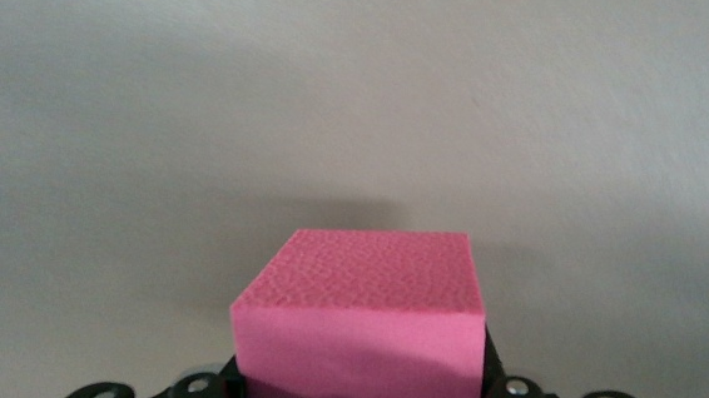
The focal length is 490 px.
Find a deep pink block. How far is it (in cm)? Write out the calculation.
Location: (360, 323)
Endpoints: (236, 348), (482, 348)
Apparent size = 482 - 236 = 246 px
Real size ≈ 5.8 cm
Distance = focal length * real size / apparent size = 490 * 5.8 / 246 = 11.6 cm
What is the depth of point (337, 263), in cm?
13.7
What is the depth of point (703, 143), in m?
0.210
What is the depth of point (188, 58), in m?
0.209
